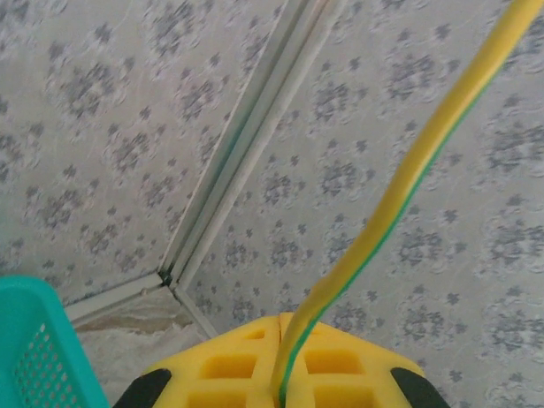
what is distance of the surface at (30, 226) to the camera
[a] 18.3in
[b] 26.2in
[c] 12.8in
c
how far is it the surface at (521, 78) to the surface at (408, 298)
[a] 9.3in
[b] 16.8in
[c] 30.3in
a
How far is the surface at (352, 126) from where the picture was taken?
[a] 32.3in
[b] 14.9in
b
